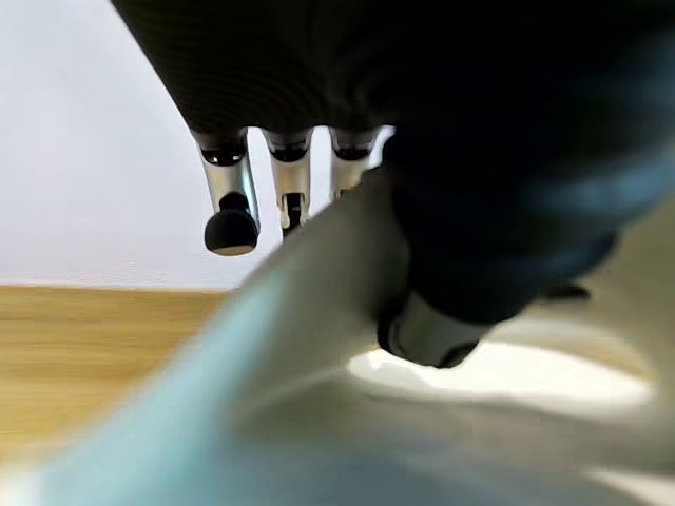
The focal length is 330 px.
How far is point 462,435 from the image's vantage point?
0.107 meters

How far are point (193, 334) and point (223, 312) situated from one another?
64 millimetres

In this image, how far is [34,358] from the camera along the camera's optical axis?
137mm

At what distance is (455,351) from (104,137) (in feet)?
0.654

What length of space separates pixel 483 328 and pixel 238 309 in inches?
2.46

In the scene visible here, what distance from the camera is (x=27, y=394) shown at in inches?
5.07

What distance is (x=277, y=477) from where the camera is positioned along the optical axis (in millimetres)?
90

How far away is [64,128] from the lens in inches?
6.61

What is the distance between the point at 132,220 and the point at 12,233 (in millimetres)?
53

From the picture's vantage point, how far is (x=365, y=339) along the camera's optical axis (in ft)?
0.291

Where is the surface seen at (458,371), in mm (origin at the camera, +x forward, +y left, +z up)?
(112, -38, -34)

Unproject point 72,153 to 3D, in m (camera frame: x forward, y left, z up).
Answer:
(0.166, 0.139, 0.061)

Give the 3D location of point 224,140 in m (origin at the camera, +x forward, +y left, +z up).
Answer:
(0.109, 0.040, 0.044)

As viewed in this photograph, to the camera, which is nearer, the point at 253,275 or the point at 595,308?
the point at 253,275

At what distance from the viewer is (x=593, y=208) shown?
0.149 ft

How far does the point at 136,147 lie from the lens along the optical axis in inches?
6.80

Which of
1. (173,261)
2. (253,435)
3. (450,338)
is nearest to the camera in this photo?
(450,338)

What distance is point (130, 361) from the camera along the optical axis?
0.144 meters

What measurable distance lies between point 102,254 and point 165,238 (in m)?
0.028

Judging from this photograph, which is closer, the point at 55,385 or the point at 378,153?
the point at 378,153

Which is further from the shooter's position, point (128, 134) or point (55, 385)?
point (128, 134)

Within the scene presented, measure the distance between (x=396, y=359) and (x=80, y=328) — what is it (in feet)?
0.456

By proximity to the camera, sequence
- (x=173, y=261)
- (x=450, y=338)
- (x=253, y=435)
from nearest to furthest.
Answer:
1. (x=450, y=338)
2. (x=253, y=435)
3. (x=173, y=261)
